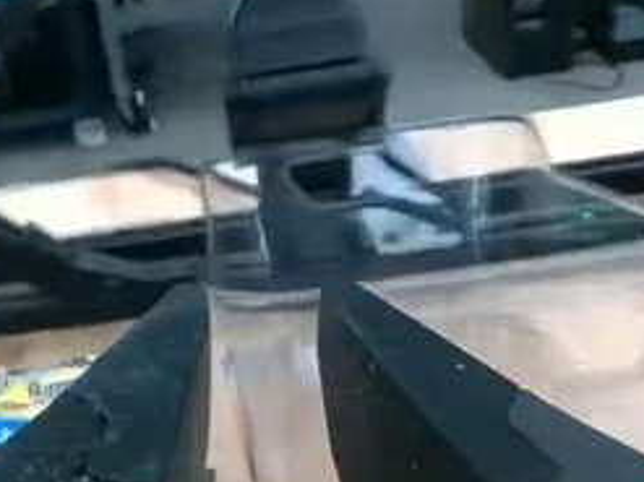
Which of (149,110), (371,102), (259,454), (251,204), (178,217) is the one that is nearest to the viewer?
(259,454)

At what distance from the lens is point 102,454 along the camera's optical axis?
0.06 meters

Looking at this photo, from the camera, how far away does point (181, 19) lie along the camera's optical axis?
9.918ft

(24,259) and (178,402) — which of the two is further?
(24,259)

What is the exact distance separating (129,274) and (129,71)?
2.56 metres

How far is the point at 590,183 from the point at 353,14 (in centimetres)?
19.8

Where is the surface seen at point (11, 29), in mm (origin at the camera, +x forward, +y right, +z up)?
(2566, -998, 679)

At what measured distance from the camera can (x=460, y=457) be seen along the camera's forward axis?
0.226 feet

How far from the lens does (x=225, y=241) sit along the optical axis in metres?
0.48

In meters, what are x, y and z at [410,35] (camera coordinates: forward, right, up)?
(3.166, 0.314, 0.763)

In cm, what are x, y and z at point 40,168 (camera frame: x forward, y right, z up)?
(250.2, -86.9, 22.2)

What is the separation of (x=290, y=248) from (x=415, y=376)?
39.4 centimetres

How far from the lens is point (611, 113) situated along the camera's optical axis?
25.10 inches

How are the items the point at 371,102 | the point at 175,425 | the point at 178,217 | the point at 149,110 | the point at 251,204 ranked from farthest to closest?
1. the point at 149,110
2. the point at 178,217
3. the point at 251,204
4. the point at 371,102
5. the point at 175,425

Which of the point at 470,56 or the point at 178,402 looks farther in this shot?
the point at 470,56

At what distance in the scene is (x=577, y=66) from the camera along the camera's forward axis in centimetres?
282.2

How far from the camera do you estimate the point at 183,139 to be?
2.56m

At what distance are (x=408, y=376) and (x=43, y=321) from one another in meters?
0.43

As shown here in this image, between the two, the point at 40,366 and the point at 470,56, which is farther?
the point at 470,56

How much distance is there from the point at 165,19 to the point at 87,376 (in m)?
2.96

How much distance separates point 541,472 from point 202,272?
42.7 cm

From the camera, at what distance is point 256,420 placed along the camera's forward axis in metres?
0.41

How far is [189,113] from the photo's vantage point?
2710 millimetres
